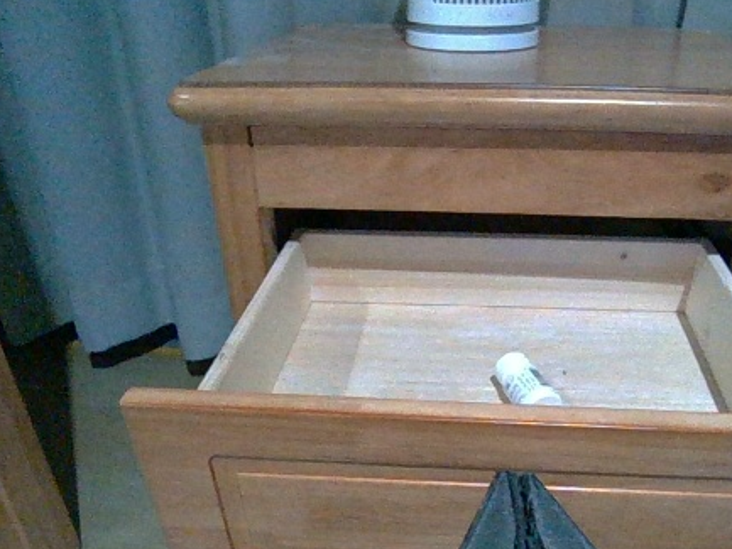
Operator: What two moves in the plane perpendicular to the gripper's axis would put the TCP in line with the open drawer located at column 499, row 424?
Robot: right by 1.4 cm, down by 11.1 cm
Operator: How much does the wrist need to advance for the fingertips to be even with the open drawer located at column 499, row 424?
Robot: 17.3 cm
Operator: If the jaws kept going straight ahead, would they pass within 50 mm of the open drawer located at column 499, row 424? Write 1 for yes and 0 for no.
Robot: 0
